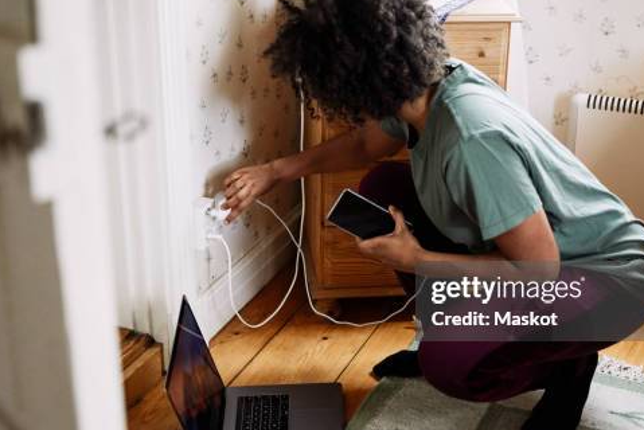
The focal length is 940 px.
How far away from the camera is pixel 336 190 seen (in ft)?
6.85

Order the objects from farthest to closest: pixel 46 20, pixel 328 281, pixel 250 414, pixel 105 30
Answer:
pixel 328 281 > pixel 250 414 > pixel 105 30 > pixel 46 20

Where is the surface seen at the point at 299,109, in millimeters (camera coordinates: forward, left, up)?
(2356, 57, 266)

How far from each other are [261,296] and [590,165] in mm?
904

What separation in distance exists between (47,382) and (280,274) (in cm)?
180

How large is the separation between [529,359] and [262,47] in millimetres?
949

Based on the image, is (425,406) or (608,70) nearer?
(425,406)

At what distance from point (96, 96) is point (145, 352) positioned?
1.43 m

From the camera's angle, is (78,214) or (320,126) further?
(320,126)

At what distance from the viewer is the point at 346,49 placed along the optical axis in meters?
1.51

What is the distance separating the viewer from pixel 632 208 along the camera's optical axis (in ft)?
7.83

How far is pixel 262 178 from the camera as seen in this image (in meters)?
1.93

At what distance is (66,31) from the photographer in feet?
1.65

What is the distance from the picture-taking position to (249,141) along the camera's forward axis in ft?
7.04

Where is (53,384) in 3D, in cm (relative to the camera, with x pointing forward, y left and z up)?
(59, 17, -11)

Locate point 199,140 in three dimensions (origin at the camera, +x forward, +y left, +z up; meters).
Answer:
(1.92, 0.25, 0.15)

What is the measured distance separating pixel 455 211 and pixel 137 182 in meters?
0.57

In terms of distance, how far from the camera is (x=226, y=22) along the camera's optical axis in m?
1.96

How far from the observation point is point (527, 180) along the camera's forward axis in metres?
1.51

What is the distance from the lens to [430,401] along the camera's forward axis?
1.90 metres

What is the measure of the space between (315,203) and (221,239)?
0.82 feet

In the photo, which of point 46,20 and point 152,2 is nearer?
point 46,20

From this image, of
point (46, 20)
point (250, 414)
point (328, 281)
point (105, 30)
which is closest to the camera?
point (46, 20)
